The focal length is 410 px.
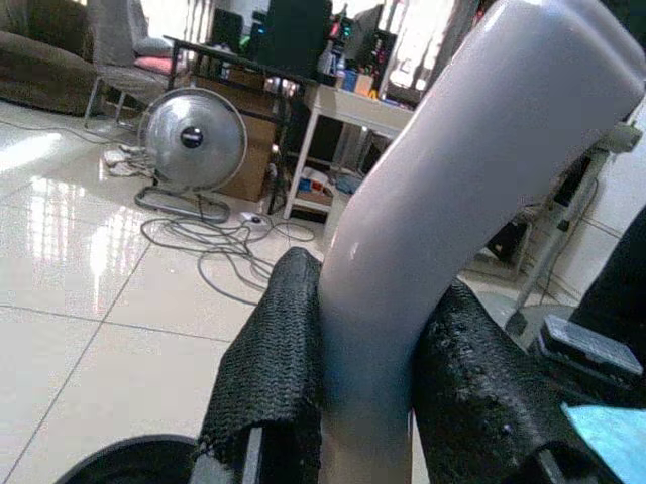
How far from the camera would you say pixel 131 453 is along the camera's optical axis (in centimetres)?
47.7

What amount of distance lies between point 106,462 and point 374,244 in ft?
1.753

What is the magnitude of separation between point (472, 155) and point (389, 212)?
0.050 feet

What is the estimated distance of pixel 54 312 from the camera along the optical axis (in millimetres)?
976

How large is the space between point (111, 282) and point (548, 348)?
1074 mm

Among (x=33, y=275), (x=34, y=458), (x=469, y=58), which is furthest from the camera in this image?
(x=33, y=275)

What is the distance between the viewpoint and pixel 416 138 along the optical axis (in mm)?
67

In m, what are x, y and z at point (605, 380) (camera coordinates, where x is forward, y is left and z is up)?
(0.686, -0.473, -0.239)

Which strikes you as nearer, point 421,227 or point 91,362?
point 421,227

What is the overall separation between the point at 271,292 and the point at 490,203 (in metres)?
0.042

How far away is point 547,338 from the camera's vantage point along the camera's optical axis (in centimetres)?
73.4

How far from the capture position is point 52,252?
118.1 centimetres

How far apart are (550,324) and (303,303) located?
0.816 m

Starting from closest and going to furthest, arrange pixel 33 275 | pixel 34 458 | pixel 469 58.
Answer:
pixel 469 58 → pixel 34 458 → pixel 33 275

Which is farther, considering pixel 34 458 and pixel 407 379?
pixel 34 458

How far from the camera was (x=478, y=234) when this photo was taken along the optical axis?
6.7 cm

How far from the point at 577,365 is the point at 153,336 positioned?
2.962 ft

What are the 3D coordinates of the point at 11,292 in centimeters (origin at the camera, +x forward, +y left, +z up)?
(98.9, 75.6, -13.2)

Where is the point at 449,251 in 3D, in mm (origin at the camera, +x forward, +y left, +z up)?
(65, -20, -2)

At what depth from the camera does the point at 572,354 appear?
2.324ft

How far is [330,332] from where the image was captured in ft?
0.239

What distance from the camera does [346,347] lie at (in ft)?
0.236

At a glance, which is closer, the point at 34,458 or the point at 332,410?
the point at 332,410
